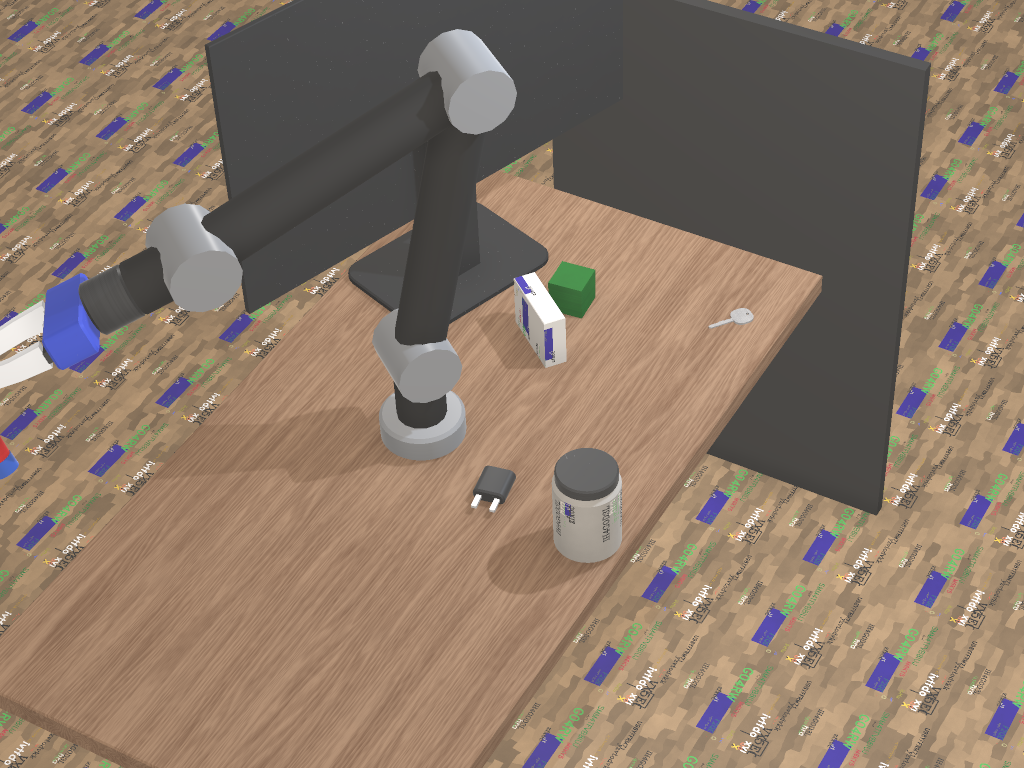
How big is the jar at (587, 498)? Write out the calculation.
Physical size ~ 12.9 cm
Edge pixels: (587, 448), (587, 562)
Size in pixels = 562 - 448 = 114 px
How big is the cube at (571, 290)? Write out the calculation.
Physical size ~ 6.2 cm
Edge pixels: (565, 313), (578, 265)
Size in pixels = sqrt((578 - 565)**2 + (313 - 265)**2) = 50 px
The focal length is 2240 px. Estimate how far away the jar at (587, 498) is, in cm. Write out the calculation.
Depth = focal length * physical size / size in pixels = 2240 * 12.9 / 114 = 253.5 cm
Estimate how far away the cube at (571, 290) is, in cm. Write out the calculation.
Depth = focal length * physical size / size in pixels = 2240 * 6.2 / 50 = 277.8 cm
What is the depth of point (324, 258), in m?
2.696
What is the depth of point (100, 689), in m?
2.388
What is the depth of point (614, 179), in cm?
332.8
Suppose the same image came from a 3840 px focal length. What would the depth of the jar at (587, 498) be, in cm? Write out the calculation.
Depth = focal length * physical size / size in pixels = 3840 * 12.9 / 114 = 434.5 cm
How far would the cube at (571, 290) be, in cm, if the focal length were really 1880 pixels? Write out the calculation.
Depth = focal length * physical size / size in pixels = 1880 * 6.2 / 50 = 233.1 cm
